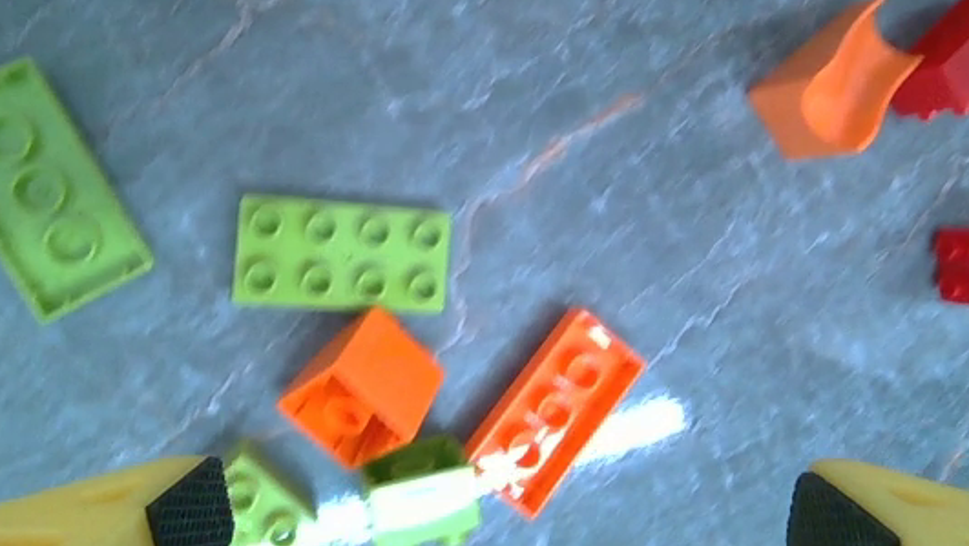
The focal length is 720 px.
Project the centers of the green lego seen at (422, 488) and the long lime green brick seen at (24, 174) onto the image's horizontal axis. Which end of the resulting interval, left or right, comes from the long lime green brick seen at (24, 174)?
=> left
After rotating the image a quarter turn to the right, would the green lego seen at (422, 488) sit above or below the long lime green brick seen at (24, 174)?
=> below
